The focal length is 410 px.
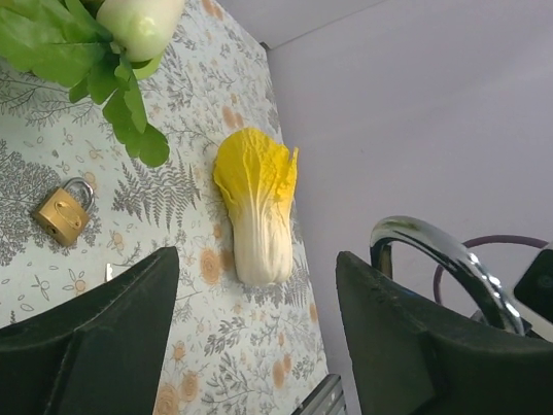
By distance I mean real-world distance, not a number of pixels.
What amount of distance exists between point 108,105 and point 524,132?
0.737 m

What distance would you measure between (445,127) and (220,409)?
64.3 cm

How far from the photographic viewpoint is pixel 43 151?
0.312 m

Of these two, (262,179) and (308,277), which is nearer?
(262,179)

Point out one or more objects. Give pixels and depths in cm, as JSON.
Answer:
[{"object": "small brass padlock", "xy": [64, 213], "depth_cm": 30.3}]

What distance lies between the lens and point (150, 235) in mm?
409

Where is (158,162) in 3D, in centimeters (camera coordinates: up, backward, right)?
(3.1, -27.1, -8.0)

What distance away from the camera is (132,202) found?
1.295 feet

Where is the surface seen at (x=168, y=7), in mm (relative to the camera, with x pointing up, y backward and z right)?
(161, -321, -87)

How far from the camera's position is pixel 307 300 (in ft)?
2.591

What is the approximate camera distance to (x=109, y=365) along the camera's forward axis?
82 mm

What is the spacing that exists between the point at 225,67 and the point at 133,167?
0.341m

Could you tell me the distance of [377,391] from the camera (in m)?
0.098

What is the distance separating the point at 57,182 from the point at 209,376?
26.4cm

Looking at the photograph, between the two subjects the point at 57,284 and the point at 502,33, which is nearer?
the point at 57,284

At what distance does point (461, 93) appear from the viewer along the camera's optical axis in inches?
30.87

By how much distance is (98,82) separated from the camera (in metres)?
0.261

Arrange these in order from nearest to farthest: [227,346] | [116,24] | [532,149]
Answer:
[116,24] → [227,346] → [532,149]
